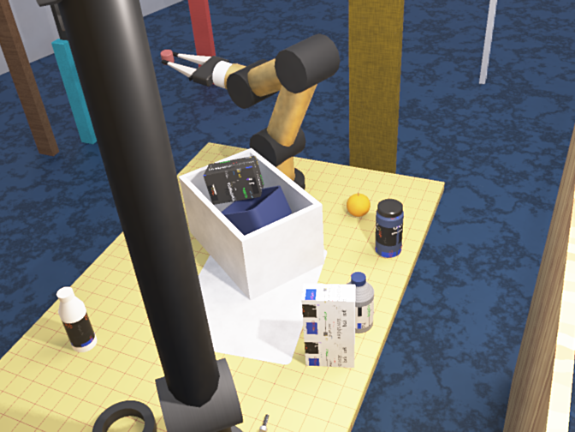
what depth is the surface at <418, 289> at
(Unit: feet) -> 7.7 ft.
what depth is the bottle at <363, 303> at
(Unit: feet) -> 4.0 ft.
what depth is the surface at <465, 206> at
(Unit: feet) -> 9.0 ft.
what depth is the box at <234, 180> at
(Unit: feet) -> 4.6 ft.
what depth is the surface at <13, 295> at
(Unit: feet) -> 8.1 ft.
